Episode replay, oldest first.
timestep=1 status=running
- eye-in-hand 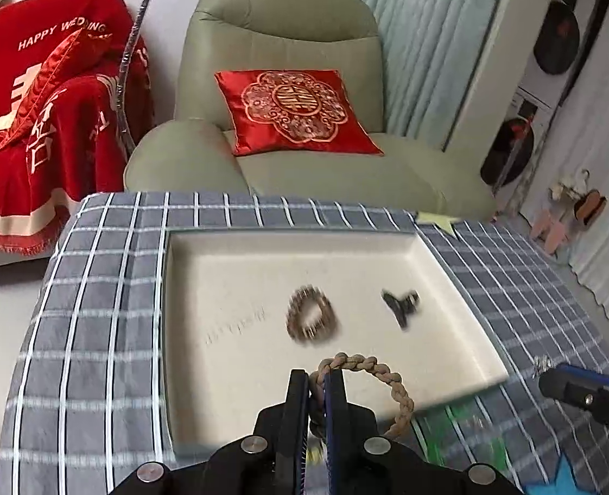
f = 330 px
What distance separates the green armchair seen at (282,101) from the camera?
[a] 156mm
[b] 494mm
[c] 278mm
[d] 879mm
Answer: [d]
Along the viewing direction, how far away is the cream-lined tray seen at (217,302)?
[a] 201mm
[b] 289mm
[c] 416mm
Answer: [b]
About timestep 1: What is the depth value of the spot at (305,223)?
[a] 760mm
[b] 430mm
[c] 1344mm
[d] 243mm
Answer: [b]
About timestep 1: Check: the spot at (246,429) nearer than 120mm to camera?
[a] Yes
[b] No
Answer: [b]
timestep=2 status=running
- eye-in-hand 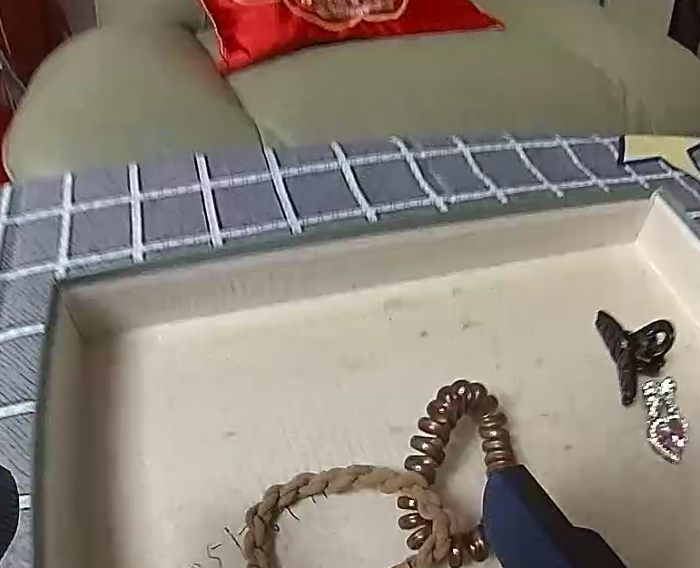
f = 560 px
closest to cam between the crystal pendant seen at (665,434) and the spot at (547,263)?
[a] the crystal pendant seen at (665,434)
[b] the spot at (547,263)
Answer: [a]
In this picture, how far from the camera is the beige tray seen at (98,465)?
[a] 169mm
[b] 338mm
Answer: [a]
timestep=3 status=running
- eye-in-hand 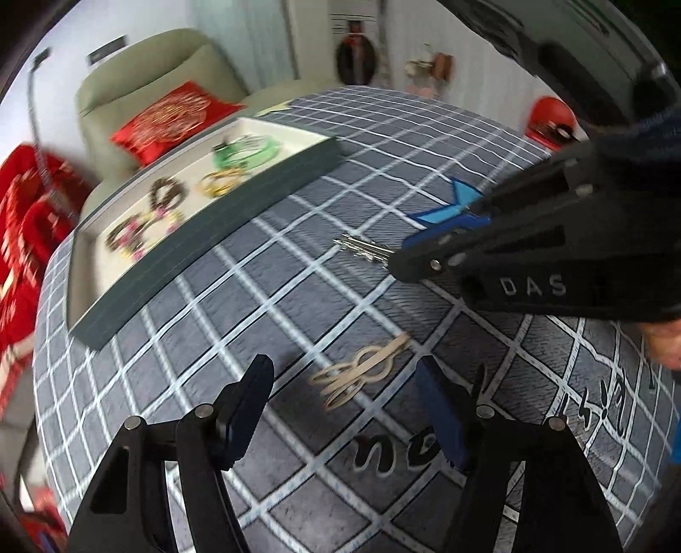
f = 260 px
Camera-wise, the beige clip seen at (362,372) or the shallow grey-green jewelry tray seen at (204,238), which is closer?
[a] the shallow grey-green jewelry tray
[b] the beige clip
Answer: [b]
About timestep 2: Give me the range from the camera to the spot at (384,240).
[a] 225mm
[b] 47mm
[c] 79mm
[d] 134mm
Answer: [a]
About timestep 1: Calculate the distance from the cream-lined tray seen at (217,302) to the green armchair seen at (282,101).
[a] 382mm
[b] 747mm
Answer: [b]
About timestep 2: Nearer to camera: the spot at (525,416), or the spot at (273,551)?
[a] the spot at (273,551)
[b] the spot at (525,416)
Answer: [a]
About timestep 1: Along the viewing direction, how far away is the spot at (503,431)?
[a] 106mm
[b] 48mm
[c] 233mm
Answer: [c]
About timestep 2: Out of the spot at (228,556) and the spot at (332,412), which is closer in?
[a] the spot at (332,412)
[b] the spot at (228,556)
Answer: [b]
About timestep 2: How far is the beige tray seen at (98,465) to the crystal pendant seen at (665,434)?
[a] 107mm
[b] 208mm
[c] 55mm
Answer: [b]
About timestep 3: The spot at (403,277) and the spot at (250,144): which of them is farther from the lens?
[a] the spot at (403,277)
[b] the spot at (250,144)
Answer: [b]
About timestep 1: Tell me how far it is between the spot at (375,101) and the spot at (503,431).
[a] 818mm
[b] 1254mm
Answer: [b]
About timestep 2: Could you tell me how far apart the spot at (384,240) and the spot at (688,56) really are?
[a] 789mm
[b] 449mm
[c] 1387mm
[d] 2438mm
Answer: [a]
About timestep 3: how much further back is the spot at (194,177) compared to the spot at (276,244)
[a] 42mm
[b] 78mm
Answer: [b]
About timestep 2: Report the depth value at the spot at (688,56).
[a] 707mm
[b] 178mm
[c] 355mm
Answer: [a]
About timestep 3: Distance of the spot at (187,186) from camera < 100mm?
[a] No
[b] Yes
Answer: [a]
